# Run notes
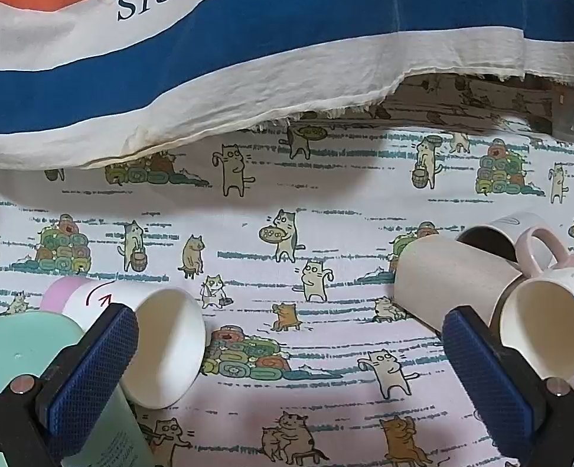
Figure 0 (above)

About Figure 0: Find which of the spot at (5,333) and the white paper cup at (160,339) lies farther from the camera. The white paper cup at (160,339), I'd say.
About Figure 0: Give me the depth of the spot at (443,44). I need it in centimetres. The spot at (443,44) sits about 28.5 centimetres away.
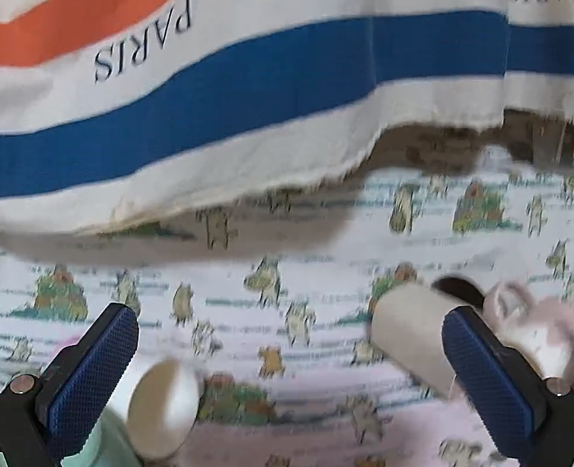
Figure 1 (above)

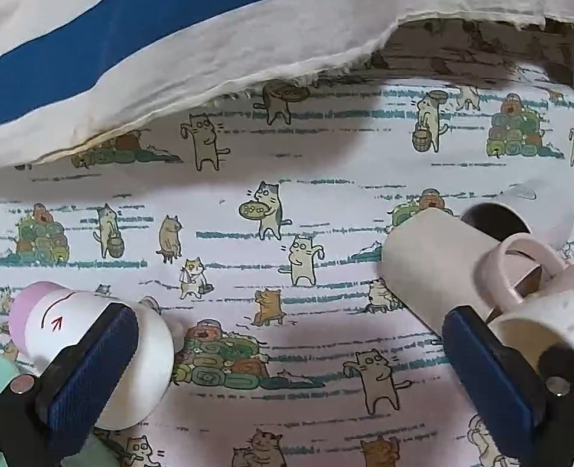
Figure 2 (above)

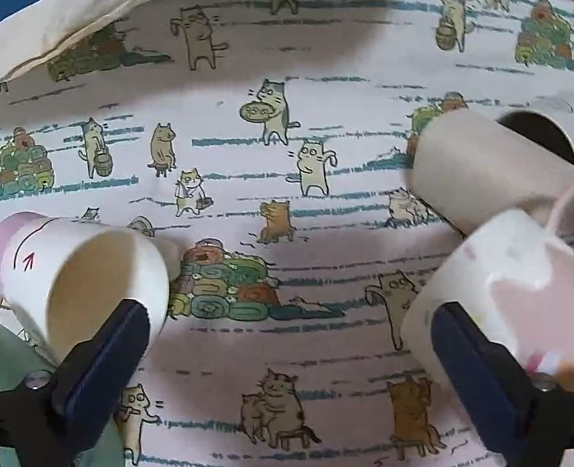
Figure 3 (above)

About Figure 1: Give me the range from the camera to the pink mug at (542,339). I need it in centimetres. That's 20.7 centimetres.
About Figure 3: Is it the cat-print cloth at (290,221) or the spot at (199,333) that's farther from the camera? My answer is the cat-print cloth at (290,221).
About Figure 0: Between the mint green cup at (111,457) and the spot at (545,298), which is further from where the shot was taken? The spot at (545,298) is further.
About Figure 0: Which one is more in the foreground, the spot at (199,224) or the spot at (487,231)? The closer one is the spot at (487,231).
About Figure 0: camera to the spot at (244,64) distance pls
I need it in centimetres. It's 22.4 centimetres away.
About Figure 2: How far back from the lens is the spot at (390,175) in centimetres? Looks like 31.6 centimetres.
